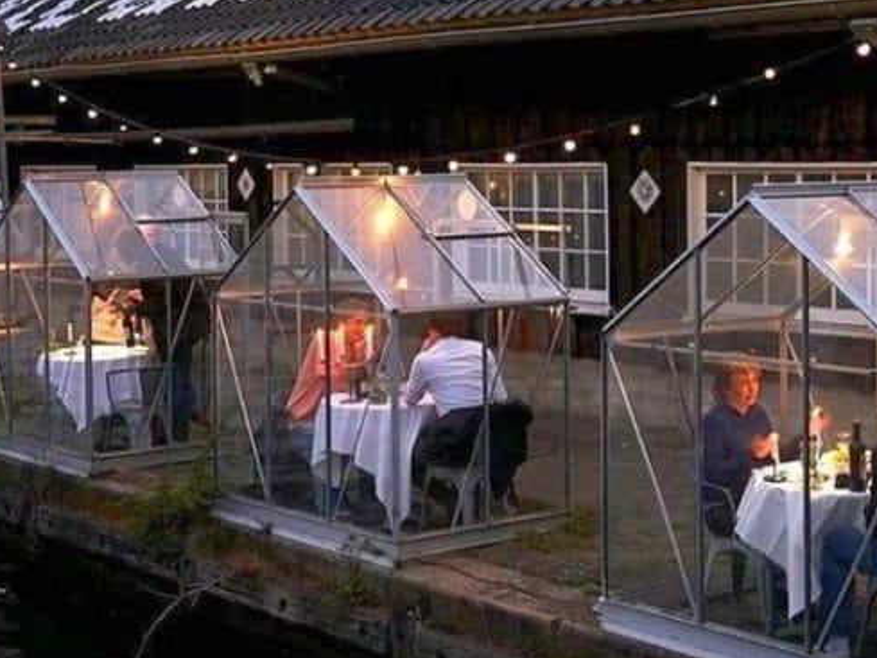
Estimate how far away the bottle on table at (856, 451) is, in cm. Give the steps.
Opposite edges: (857, 421), (857, 491)
Real span ≈ 32.0 cm
Span in pixels = 491 - 421 = 70 px
Focal length ≈ 1920 px
Depth = focal length × real span / span in pixels = 1920 × 32.0 / 70 = 877.7 cm
